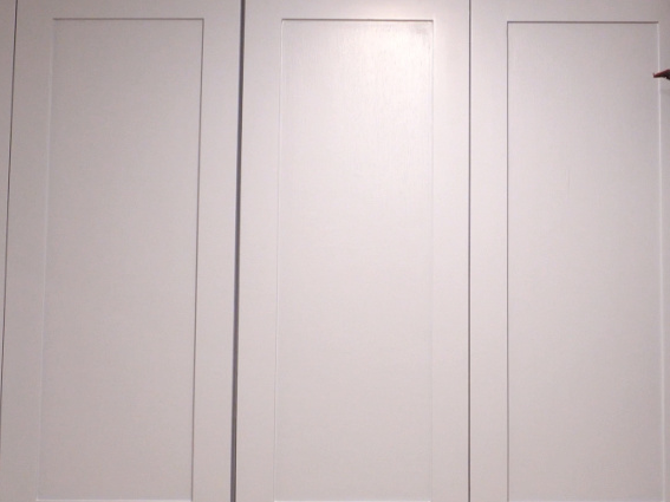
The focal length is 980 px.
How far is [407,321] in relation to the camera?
207 cm

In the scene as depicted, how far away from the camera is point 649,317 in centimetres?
205

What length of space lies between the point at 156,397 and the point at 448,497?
65cm

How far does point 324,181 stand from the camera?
6.91ft

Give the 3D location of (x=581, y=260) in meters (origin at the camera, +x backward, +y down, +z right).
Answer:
(-2.07, 0.02, 0.53)

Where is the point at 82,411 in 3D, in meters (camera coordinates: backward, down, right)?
(-2.08, 0.34, -0.53)

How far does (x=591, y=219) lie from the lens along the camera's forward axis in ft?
6.81

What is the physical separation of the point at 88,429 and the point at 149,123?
0.66 metres

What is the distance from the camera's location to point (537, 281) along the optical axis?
2.07 metres

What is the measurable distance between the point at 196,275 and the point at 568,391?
0.82 meters

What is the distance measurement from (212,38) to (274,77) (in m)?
0.16

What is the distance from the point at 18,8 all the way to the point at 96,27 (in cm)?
17

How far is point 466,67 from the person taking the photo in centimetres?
212

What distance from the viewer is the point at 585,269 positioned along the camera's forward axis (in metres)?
2.06

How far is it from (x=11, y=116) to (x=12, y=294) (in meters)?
0.39

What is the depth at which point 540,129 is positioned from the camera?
2099mm

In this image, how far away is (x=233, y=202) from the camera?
6.91 ft

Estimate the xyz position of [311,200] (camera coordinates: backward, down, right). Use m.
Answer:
(-2.10, -0.11, -0.05)
